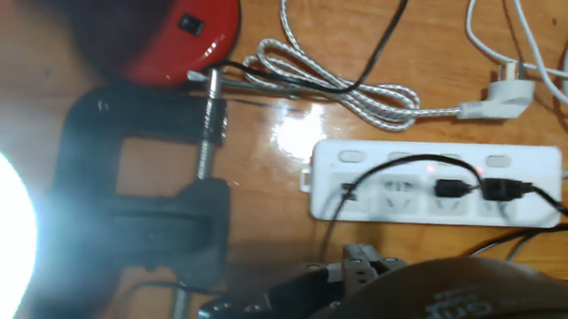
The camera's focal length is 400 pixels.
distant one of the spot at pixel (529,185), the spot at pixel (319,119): the spot at pixel (319,119)
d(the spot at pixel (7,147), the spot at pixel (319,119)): 0.285 m
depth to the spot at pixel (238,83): 0.357 m
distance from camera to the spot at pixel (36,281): 0.332 m
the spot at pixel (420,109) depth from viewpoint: 0.356 m
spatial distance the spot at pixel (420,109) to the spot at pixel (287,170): 0.131 m
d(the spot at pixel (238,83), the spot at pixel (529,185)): 0.252 m
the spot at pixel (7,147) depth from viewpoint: 0.365 m
